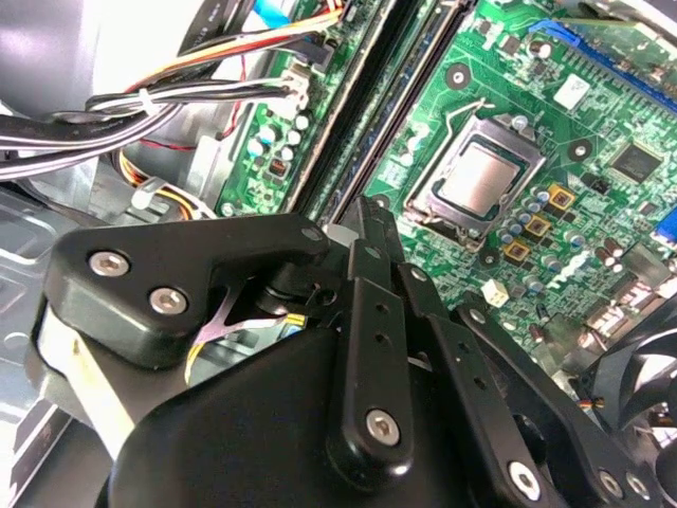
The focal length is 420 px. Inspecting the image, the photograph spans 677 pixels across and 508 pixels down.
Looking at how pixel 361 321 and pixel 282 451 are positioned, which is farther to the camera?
pixel 361 321

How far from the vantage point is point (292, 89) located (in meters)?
0.182

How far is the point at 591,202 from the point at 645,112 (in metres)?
0.049

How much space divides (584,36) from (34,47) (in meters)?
0.263

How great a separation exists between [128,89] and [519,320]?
0.825ft

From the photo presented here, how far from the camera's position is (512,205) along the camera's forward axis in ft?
0.748

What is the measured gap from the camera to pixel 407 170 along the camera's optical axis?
0.733 feet

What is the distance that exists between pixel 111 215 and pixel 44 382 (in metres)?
0.138

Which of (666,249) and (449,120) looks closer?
(449,120)

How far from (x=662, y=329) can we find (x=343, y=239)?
174mm

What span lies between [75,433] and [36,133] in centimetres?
15.5

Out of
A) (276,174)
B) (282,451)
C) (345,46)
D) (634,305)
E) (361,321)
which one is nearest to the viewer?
(282,451)

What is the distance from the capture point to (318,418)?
0.071 m

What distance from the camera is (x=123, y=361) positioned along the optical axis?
72 mm

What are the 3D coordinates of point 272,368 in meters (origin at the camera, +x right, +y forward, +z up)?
(-0.012, 0.076, -0.021)

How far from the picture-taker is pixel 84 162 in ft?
0.600

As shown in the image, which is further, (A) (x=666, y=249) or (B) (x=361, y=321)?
(A) (x=666, y=249)

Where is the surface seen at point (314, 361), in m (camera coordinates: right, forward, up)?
(-0.004, 0.083, -0.022)

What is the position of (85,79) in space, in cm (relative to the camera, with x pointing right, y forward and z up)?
(-13.5, 22.2, 9.2)

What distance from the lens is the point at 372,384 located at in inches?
2.87

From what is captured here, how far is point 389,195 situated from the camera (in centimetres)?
23.1

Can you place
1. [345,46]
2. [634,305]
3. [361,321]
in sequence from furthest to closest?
[634,305] → [345,46] → [361,321]

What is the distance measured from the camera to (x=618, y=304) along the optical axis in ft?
0.844
